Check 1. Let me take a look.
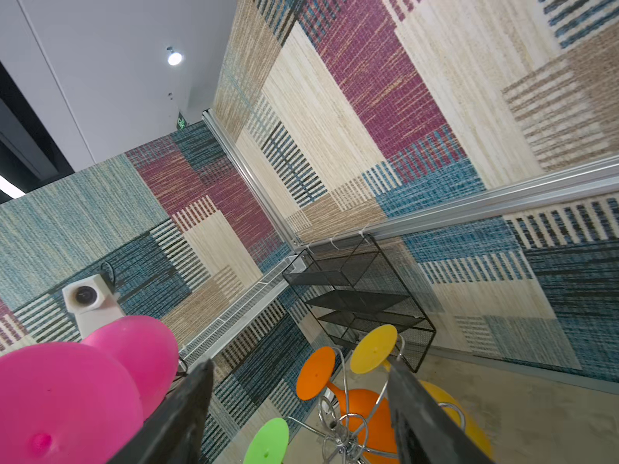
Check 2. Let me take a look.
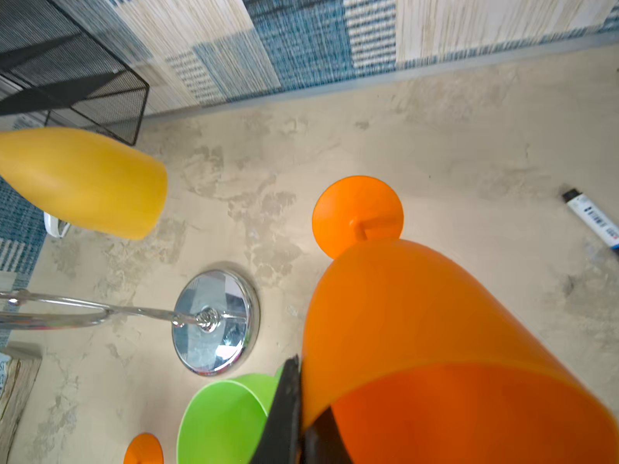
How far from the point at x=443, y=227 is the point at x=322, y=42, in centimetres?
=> Roughly 33.0 cm
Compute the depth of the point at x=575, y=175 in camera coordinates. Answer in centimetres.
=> Roughly 31.4 cm
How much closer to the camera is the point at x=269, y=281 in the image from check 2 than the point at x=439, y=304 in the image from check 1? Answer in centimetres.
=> 28.2 cm
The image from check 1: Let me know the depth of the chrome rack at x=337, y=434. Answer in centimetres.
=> Roughly 27.7 cm
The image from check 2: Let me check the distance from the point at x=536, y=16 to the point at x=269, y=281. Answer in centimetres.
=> Roughly 50.0 cm
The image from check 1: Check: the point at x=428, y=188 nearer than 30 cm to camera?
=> Nope
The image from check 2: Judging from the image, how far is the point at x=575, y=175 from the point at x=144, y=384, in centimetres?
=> Roughly 65.1 cm
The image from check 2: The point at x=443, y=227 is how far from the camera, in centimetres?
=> Roughly 34.1 cm
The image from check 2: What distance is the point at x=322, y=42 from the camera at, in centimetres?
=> Roughly 42.0 cm
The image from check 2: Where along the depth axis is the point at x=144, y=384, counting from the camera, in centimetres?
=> Roughly 41.0 cm
